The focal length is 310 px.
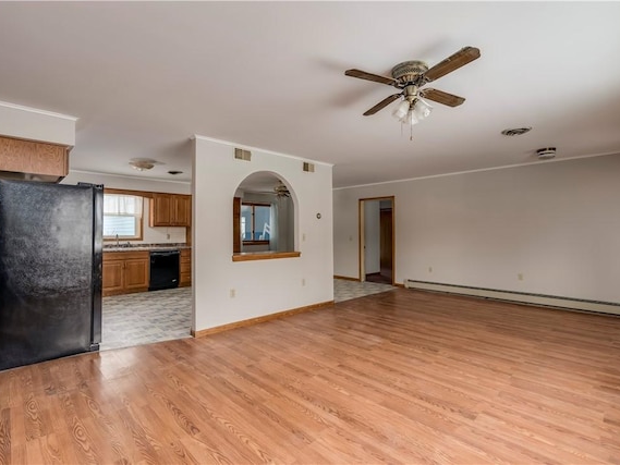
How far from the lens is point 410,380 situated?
2.64 m

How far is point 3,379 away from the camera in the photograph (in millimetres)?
2761

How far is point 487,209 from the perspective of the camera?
5.84 m

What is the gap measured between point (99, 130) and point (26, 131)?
2.38 feet

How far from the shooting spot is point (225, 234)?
4.12 metres

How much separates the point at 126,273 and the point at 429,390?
6.03 meters

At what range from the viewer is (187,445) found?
6.17 ft

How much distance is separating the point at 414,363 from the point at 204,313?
98.4 inches

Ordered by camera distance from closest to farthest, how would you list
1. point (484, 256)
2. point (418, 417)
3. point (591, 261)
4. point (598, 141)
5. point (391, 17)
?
point (391, 17)
point (418, 417)
point (598, 141)
point (591, 261)
point (484, 256)

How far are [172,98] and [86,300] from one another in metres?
2.24

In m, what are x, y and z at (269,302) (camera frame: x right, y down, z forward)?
(-0.58, 1.02, 4.64)

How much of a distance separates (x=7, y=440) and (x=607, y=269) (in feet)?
22.6

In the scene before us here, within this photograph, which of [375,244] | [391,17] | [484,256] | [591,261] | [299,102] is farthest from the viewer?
[375,244]

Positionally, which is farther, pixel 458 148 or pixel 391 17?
pixel 458 148

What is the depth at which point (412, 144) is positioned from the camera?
13.7 feet

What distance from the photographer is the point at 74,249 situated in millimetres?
3271

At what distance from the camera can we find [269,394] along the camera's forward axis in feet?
8.05

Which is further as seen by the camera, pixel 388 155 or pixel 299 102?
pixel 388 155

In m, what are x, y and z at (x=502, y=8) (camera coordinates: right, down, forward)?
(1.02, -1.18, 1.62)

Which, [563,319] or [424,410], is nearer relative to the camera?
[424,410]

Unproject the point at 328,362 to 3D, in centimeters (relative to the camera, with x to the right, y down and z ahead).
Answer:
(19, 126, 305)

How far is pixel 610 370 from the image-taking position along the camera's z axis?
8.90 ft

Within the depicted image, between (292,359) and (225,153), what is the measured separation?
2671 millimetres
